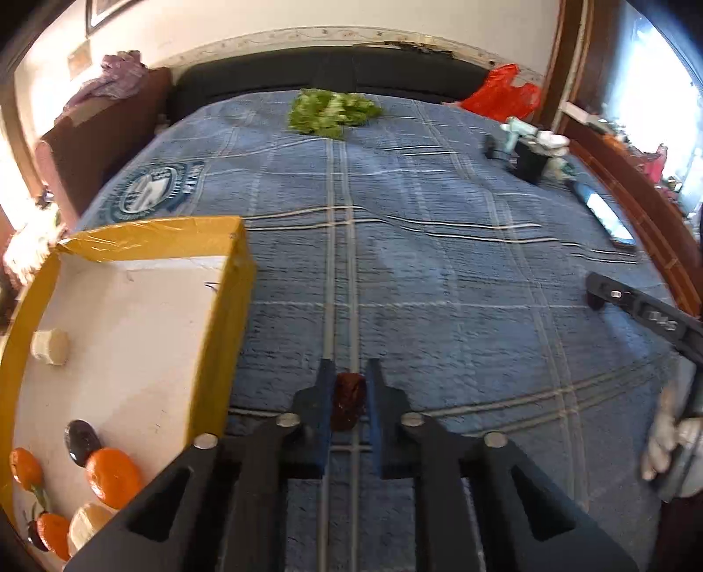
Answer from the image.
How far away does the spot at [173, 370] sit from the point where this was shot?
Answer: That's 0.130 metres.
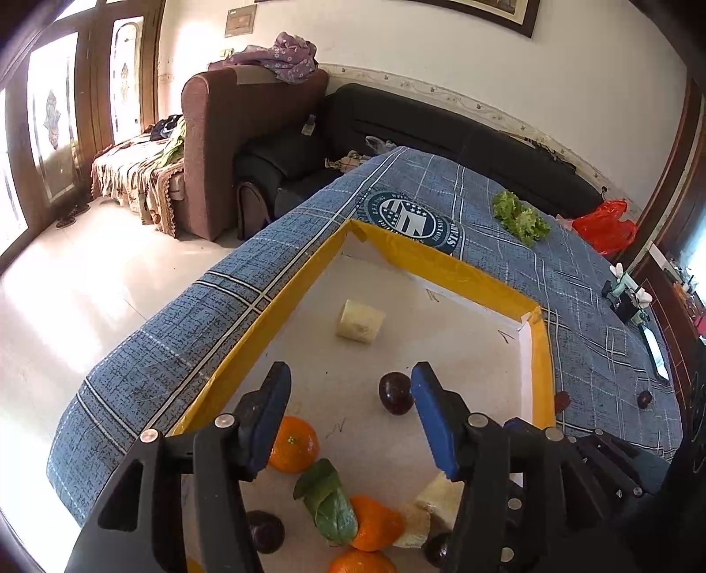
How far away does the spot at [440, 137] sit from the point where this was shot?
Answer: That's 1.219 metres.
